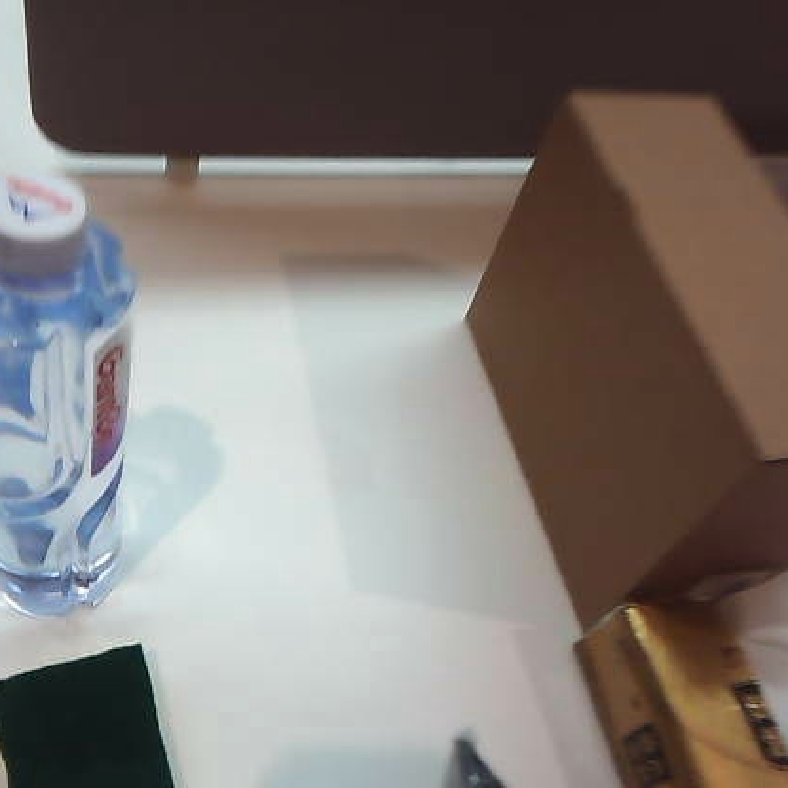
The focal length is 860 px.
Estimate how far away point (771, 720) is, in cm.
39.5
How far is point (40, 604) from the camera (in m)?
0.425
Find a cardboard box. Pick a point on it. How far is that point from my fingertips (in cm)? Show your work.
Where the fingertips would meet: at (211, 771), depth ≈ 9.5 cm
Cardboard box: at (690, 384), depth ≈ 37.4 cm
Ahead = object depth - fingertip depth = 37.4 - 9.5 = 27.9 cm
Right of the fingertips ≈ 18.0 cm
Down from the fingertips ≈ -5.6 cm
Distance = sqrt(ahead^2 + right^2 + down^2) = sqrt(27.9^2 + 18.0^2 + (-5.6)^2) = 33.7 cm
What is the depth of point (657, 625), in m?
0.421
